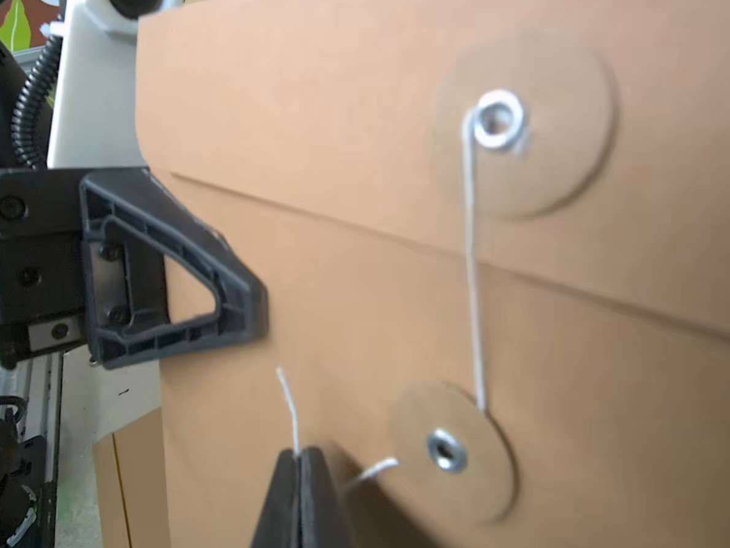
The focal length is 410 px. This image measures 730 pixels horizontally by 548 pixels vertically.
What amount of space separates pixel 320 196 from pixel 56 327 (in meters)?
0.123

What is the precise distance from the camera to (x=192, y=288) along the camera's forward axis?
12.5cm

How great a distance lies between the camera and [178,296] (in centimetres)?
13.3

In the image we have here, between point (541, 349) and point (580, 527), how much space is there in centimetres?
2.6

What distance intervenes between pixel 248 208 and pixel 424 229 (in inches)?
1.99

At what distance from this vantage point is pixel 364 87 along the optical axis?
2.74 inches

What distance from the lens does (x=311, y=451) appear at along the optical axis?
3.66 inches

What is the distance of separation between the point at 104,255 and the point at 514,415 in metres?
0.126

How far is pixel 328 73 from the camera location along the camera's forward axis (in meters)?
0.073

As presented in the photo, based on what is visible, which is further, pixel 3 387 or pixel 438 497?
pixel 3 387

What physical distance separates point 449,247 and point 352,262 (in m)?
0.021

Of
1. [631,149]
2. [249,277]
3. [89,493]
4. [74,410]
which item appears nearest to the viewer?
[631,149]

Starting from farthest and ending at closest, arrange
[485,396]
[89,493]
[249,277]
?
[89,493] → [249,277] → [485,396]

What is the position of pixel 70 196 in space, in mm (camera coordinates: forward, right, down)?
(123, -99, -24)

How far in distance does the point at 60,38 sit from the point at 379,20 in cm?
15.5

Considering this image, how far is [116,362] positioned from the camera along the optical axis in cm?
13.4

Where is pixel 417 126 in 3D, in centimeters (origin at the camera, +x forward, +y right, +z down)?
(6.6, 0.8, -2.2)

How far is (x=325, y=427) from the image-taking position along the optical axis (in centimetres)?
10.1

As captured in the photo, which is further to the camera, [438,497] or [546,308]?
[438,497]

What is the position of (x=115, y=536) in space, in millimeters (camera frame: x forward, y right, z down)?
(437, -275, 269)

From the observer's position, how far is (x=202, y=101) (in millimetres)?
101

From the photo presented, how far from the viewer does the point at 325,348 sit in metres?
0.095

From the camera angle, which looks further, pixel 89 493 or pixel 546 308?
pixel 89 493
